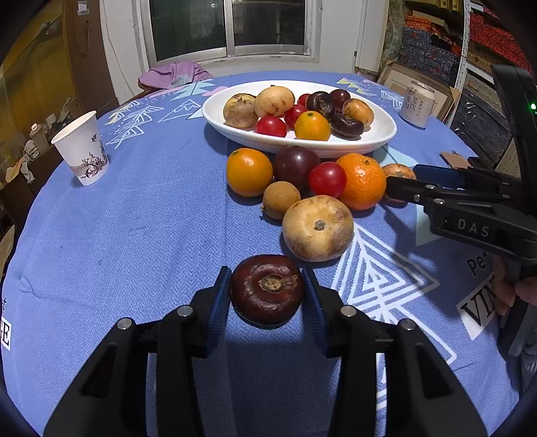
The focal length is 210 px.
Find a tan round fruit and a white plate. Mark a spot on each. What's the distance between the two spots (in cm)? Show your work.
Tan round fruit: at (318, 226), depth: about 11.7 cm
White plate: at (383, 129), depth: about 22.2 cm
Gap in the image plane: about 17.7 cm
Depth gap = 22.2 - 11.7 = 10.5 cm
Straight-line distance = sqrt(gap in the image plane^2 + depth gap^2) = sqrt(17.7^2 + 10.5^2) = 20.6 cm
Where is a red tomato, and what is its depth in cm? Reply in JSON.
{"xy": [327, 178], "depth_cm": 13.2}
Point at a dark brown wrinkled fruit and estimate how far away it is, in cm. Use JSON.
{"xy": [267, 285], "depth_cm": 10.5}
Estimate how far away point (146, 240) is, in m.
0.14
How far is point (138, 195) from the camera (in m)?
0.18
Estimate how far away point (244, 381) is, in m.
0.09
